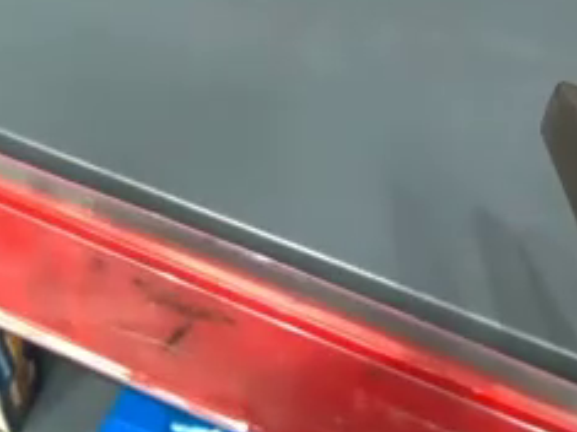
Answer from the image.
**So how far away from us is point (123, 165) in this picture? Answer in meters.**
Approximately 0.185 metres

**So how far away from us is point (335, 180) in this picture? Answer in meters.**
Approximately 0.191 metres

**So how far away from us is point (470, 322) in this picture? Answer in meters.**
Approximately 0.177 metres

**So how far away from us is point (305, 3) in this picture? Answer in meters.**
Approximately 0.220 metres

**So how far away from us is point (511, 337) in this picture? Answer in meters.**
Approximately 0.177 metres

